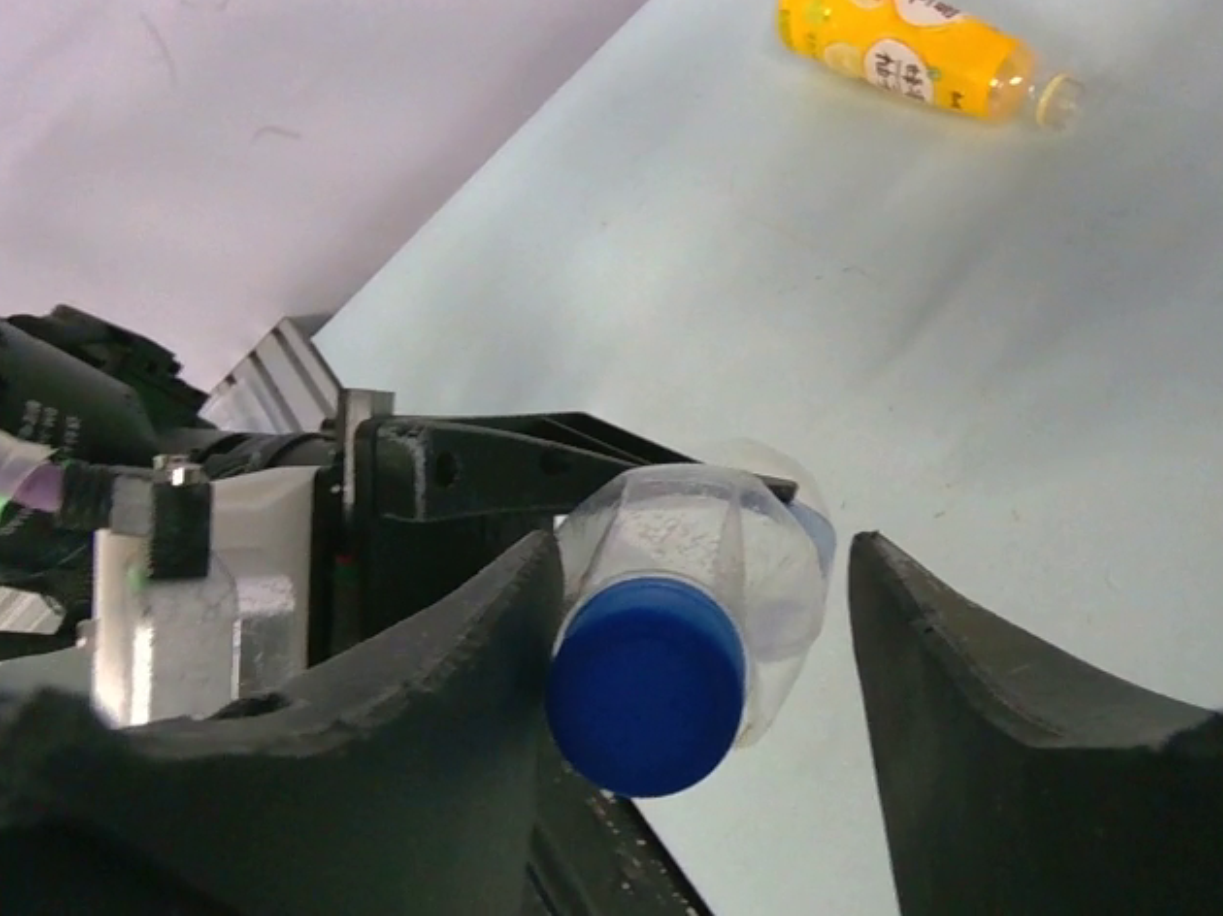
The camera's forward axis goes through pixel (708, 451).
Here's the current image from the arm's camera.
**In mm, what is the displacement from the camera's optical center to the yellow-orange bottle? Use the axes x right, y up, z forward.**
(111, 260, 517)

